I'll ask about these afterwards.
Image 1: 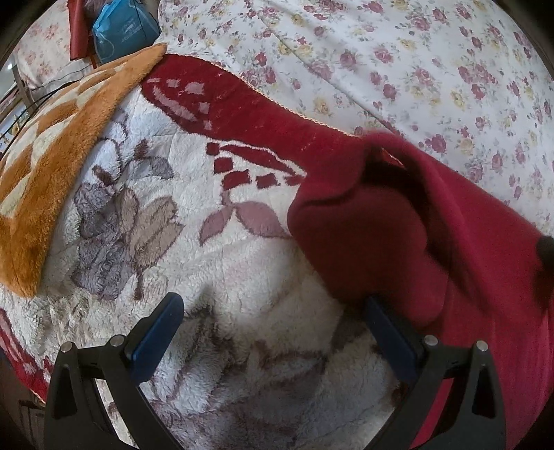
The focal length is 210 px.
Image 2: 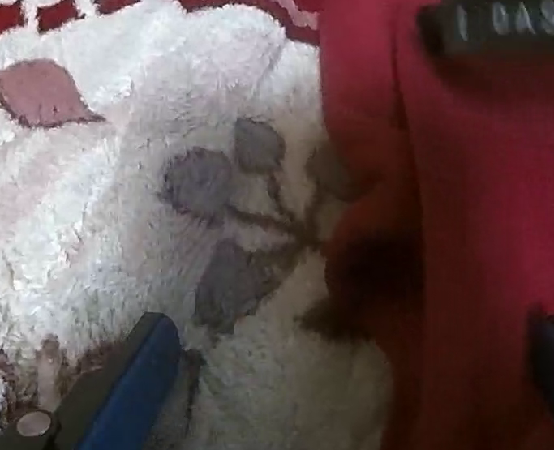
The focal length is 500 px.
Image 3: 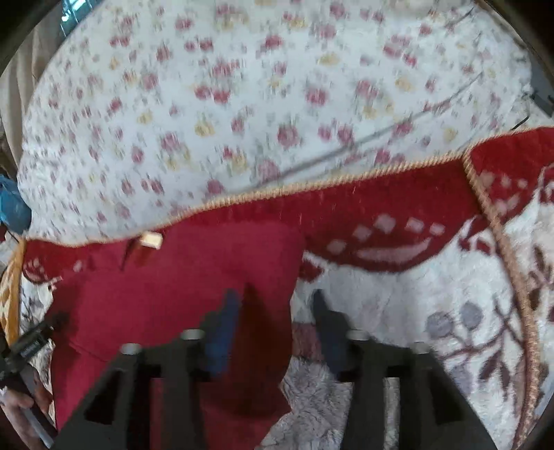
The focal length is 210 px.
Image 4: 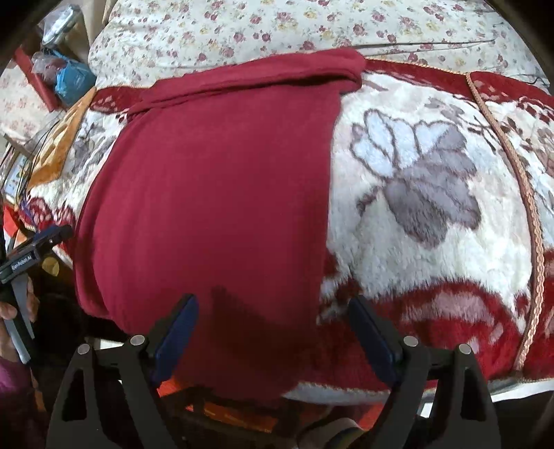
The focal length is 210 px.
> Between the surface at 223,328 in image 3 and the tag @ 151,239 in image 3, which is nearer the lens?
Should be the surface at 223,328 in image 3.
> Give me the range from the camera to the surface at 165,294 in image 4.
Estimated at 0.150m.
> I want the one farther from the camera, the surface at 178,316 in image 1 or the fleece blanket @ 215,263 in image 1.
The farther one is the fleece blanket @ 215,263 in image 1.
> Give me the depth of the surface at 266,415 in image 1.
0.078m from the camera.
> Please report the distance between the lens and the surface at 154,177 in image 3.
About 0.264m.
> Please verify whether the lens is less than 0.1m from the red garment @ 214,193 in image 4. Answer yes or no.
no
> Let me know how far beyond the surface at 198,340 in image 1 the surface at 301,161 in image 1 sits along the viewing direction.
0.114m.
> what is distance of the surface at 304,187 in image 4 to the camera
The camera is 0.146m from the surface at 304,187 in image 4.
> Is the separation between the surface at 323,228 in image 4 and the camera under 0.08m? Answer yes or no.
no
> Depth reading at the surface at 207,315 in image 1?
Roughly 0.123m from the viewpoint.
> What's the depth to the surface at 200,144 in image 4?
It's 0.193m away.
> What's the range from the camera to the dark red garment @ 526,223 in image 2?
Roughly 0.117m from the viewpoint.
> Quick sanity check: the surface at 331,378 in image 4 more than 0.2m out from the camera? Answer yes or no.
no
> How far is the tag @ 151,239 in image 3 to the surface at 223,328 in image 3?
roughly 0.235m
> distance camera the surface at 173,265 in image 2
Approximately 0.130m.
